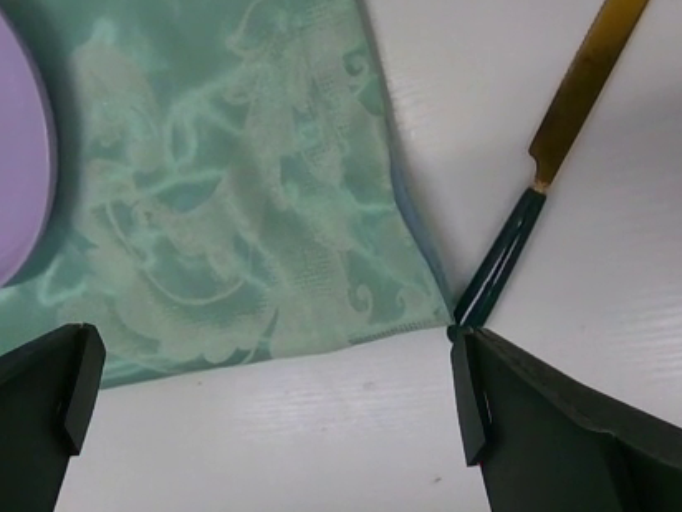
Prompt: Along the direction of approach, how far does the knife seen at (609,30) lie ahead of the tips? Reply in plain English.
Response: Still 15.7 cm.

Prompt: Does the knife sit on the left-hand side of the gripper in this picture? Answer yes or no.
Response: No.

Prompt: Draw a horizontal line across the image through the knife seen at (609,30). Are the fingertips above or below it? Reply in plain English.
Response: The fingertips appear below the knife seen at (609,30) in the image.

